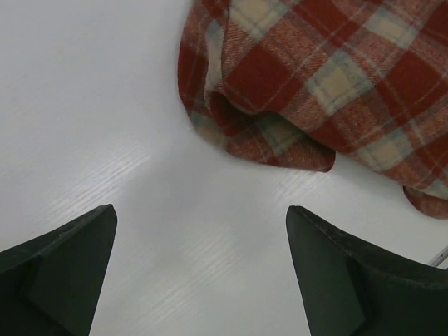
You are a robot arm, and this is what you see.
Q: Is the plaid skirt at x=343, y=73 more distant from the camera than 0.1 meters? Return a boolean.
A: True
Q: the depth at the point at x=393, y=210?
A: Judging by eye, the point at x=393, y=210 is 0.368 meters from the camera.
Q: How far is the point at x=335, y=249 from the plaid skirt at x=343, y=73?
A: distance from the point at x=335, y=249 to the plaid skirt at x=343, y=73 is roughly 0.218 meters
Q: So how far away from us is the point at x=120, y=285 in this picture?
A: Looking through the camera, the point at x=120, y=285 is about 0.307 meters away.
